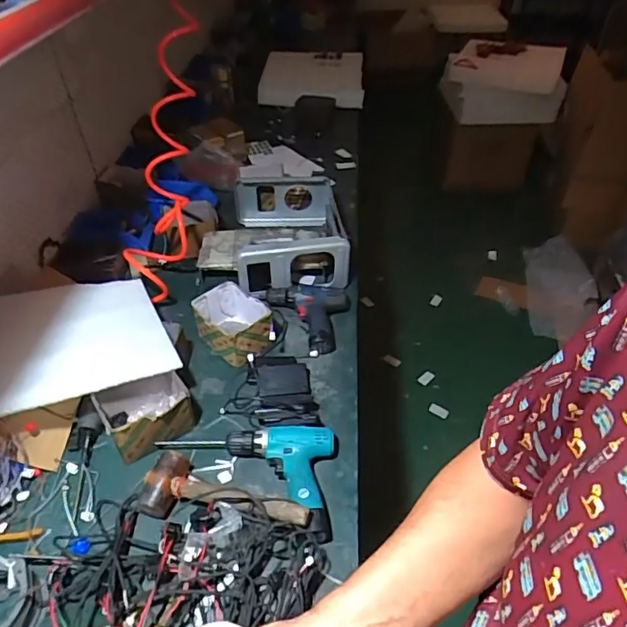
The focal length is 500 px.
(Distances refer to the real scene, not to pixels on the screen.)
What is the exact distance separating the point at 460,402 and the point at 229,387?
1189 millimetres

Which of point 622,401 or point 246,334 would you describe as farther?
point 246,334

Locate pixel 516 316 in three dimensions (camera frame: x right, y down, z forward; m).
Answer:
(0.928, 0.013, 2.291)

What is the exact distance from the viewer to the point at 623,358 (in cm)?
26.6

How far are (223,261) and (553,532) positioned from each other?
102.9cm

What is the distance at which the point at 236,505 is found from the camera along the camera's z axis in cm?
76.4

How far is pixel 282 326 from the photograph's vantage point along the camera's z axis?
3.720 feet

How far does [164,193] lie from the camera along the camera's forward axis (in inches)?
46.66

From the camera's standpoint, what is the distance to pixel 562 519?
266 millimetres

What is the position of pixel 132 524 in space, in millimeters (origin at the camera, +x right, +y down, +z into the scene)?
(-287, 335, 794)

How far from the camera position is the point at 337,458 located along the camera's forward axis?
895 millimetres

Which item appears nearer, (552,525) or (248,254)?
(552,525)

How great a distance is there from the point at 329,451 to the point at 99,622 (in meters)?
0.41

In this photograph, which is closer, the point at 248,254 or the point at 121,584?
the point at 121,584

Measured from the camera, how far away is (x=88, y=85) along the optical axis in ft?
4.25

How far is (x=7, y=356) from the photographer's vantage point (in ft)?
2.83

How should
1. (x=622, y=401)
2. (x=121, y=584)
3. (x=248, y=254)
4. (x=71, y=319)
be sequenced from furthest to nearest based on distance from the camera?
1. (x=248, y=254)
2. (x=71, y=319)
3. (x=121, y=584)
4. (x=622, y=401)

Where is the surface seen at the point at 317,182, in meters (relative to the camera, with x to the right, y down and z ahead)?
(0.012, -0.369, 1.411)

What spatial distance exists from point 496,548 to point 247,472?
53.3 centimetres

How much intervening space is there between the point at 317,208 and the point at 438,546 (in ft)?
3.84

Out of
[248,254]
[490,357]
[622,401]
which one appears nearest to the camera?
[622,401]

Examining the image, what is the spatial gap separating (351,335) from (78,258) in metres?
0.69

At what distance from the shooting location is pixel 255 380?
39.06 inches
